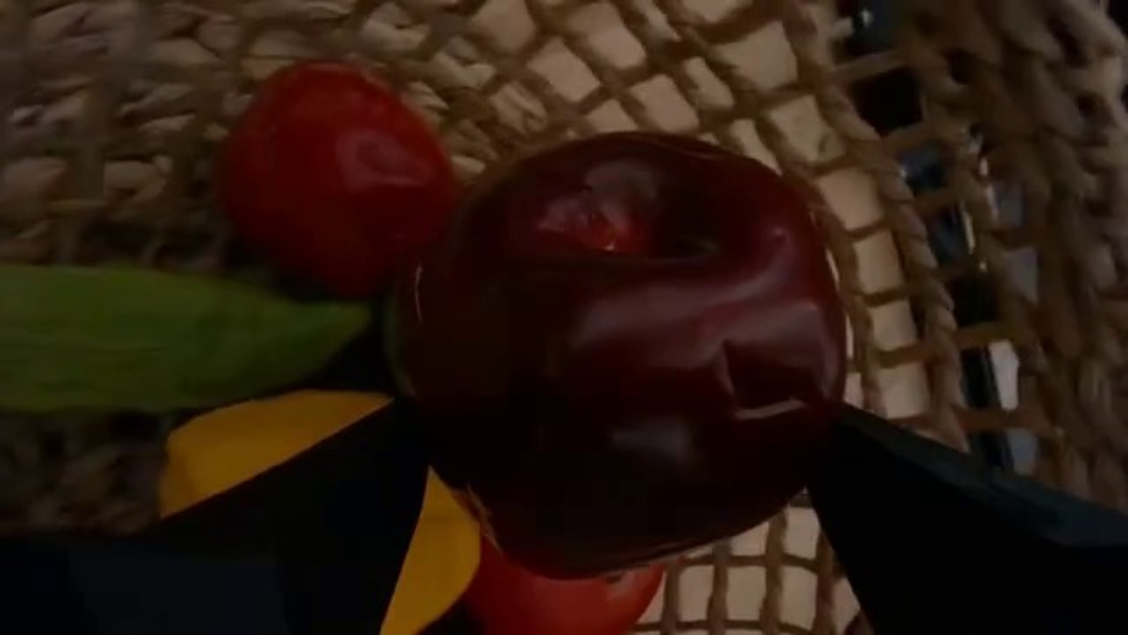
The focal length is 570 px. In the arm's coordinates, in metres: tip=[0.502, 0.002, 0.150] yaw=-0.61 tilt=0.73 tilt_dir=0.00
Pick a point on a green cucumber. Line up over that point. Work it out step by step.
Green cucumber: at (152, 336)
Where the gripper would land: (620, 422)
Gap right in the picture ≈ -0.074 m
Gap up in the picture ≈ 0.018 m
Picture right, in the arm's axes = (cos(yaw), sin(yaw)) = (cos(-0.61), sin(-0.61)) = (0.820, -0.573)
Picture up, in the arm's axes = (-sin(yaw), cos(yaw)) = (0.573, 0.820)
Move = gap right × picture right + gap up × picture up = -0.074 × (0.820, -0.573) + 0.018 × (0.573, 0.820) = (-0.050, 0.057) m
Goal = tip + move = (0.502, 0.002) + (-0.050, 0.057) = (0.452, 0.059) m
Length of the move = √((-0.050)² + 0.057²) = 0.076 m
Lined up already (within 0.02 m)? 0.076 ≥ 0.02, so no
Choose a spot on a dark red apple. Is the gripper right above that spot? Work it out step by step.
Dark red apple: at (615, 344)
Where the gripper would land: (620, 422)
Gap right in the picture ≈ -0.023 m
Gap up in the picture ≈ 0.014 m
Picture right, in the arm's axes = (cos(yaw), sin(yaw)) = (cos(-0.61), sin(-0.61)) = (0.820, -0.573)
Picture up, in the arm's axes = (-sin(yaw), cos(yaw)) = (0.573, 0.820)
Move = gap right × picture right + gap up × picture up = -0.023 × (0.820, -0.573) + 0.014 × (0.573, 0.820) = (-0.011, 0.025) m
Goal = tip + move = (0.502, 0.002) + (-0.011, 0.025) = (0.491, 0.027) m
Length of the move = √((-0.011)² + 0.025²) = 0.027 m
Lined up (within 0.02 m)? 0.027 ≥ 0.02, so no
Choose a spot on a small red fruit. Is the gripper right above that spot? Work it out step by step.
Small red fruit: at (333, 168)
Where the gripper would land: (620, 422)
Gap right in the picture ≈ -0.037 m
Gap up in the picture ≈ 0.061 m
Picture right, in the arm's axes = (cos(yaw), sin(yaw)) = (cos(-0.61), sin(-0.61)) = (0.820, -0.573)
Picture up, in the arm's axes = (-sin(yaw), cos(yaw)) = (0.573, 0.820)
Move = gap right × picture right + gap up × picture up = -0.037 × (0.820, -0.573) + 0.061 × (0.573, 0.820) = (0.005, 0.071) m
Goal = tip + move = (0.502, 0.002) + (0.005, 0.071) = (0.507, 0.073) m
Length of the move = √(0.005² + 0.071²) = 0.071 m
Lined up (within 0.02 m)? 0.071 ≥ 0.02, so no
